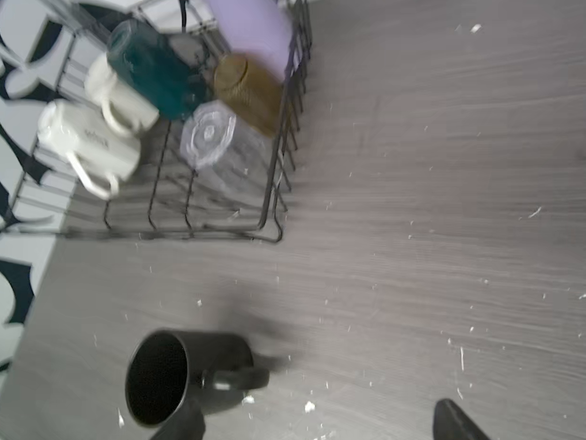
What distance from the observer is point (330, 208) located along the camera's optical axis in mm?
370

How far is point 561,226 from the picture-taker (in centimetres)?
24.9

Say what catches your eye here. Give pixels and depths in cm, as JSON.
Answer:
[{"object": "teal mug", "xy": [153, 72], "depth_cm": 44.2}]

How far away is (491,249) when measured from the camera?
271 mm

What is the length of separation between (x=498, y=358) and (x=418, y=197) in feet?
0.507

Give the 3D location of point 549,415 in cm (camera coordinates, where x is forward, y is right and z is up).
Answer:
(21.8, 19.4, -13.8)

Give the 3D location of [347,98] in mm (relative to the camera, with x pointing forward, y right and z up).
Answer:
(407, 71, 144)

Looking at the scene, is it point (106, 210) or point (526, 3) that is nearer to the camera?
point (526, 3)

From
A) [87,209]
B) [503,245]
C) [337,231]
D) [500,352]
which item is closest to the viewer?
[500,352]

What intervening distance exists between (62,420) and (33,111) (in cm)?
52.6

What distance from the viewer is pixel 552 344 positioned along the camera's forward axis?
22.9 centimetres

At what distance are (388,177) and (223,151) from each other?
17.4 cm

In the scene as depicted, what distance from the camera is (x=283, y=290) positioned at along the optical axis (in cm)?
36.9

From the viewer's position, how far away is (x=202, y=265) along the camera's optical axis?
444 millimetres

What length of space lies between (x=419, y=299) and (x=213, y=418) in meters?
0.263

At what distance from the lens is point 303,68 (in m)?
0.450

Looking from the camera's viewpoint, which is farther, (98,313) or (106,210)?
(106,210)

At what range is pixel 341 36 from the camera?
0.447 meters
